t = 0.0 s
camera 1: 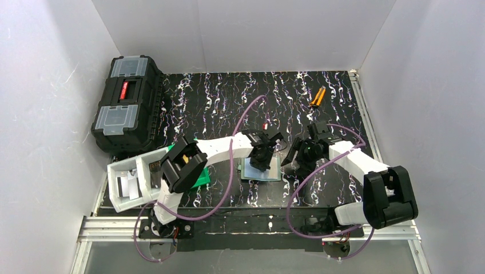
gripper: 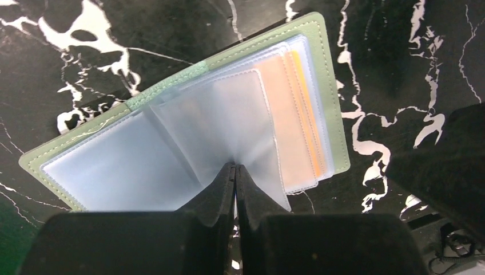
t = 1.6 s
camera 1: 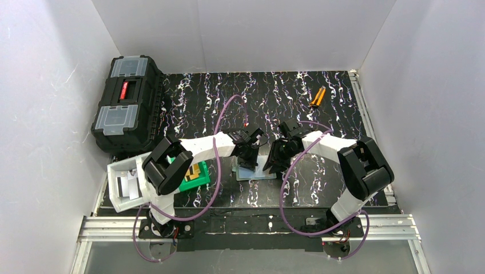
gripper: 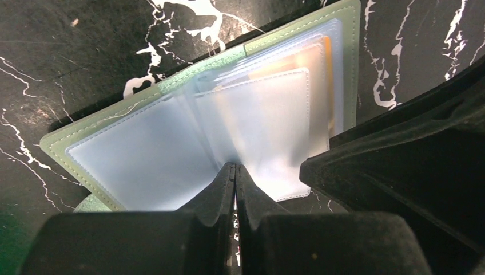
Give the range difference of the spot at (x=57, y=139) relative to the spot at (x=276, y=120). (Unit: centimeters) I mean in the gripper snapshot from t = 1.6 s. Estimated -2.6 cm.
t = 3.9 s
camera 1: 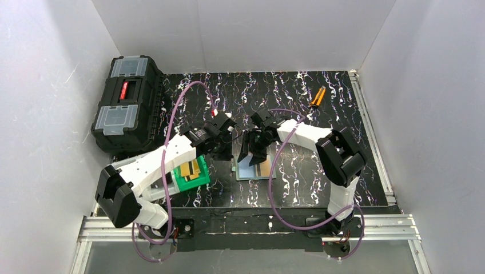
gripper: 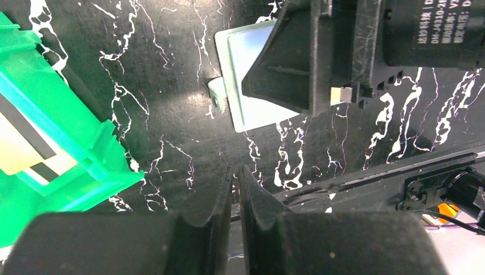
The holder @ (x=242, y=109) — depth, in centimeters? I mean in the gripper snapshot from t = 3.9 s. That's 26.1 cm.
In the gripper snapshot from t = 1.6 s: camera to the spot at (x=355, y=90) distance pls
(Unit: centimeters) The camera is 15.2 cm from the spot at (x=355, y=90).
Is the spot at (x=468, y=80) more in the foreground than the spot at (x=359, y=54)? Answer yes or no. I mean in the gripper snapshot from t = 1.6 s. yes
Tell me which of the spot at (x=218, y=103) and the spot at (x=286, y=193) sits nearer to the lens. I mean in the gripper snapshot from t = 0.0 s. It's the spot at (x=218, y=103).
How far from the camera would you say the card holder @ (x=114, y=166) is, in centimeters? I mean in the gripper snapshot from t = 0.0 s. Approximately 14.4 cm.
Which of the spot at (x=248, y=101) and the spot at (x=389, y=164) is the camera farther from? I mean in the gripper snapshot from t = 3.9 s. Farther: the spot at (x=389, y=164)
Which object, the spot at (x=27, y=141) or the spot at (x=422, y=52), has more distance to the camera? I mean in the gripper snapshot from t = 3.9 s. The spot at (x=27, y=141) is deeper.
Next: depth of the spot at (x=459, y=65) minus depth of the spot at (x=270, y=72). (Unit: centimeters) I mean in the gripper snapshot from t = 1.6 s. The spot at (x=459, y=65) sits 4.6 cm further back.
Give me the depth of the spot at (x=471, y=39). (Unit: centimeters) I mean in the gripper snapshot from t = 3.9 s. I'd estimate 10.6 cm.
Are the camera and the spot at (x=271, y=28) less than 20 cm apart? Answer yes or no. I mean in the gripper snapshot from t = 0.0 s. yes
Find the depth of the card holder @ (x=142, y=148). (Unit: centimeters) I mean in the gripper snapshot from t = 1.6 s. It's about 12.6 cm away.
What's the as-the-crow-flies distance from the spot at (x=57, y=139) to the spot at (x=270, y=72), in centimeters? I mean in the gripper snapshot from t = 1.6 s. Straight line: 10.7 cm.
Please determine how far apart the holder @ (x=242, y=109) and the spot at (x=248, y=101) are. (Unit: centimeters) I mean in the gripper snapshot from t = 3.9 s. Roughly 1.0 cm.
